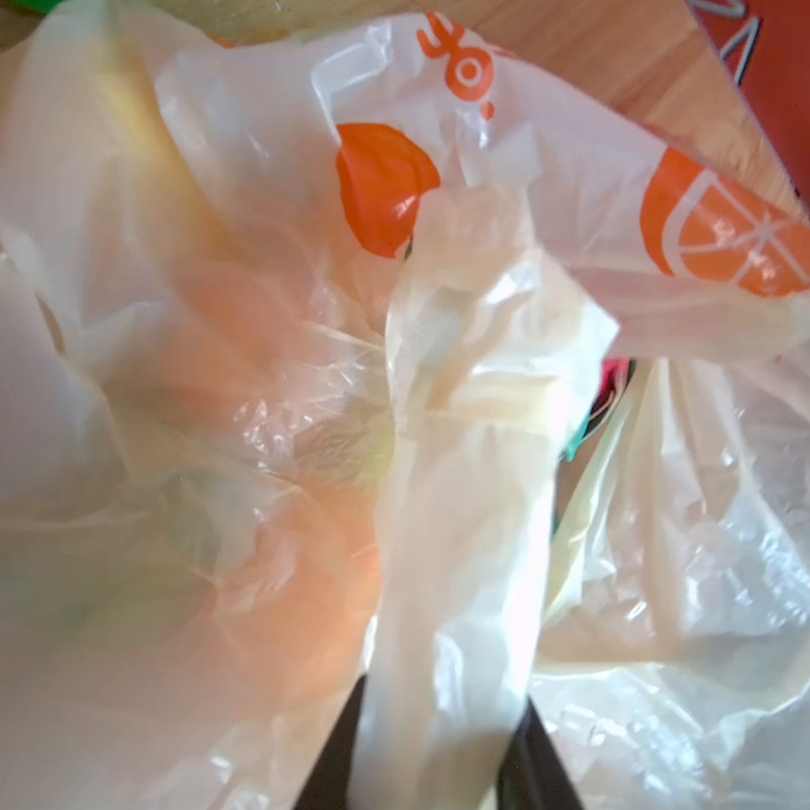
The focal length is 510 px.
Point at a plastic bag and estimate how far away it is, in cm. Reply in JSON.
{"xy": [212, 318], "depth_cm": 14.0}
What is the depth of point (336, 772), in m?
0.069
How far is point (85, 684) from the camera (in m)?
0.121
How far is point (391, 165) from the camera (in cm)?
14.3
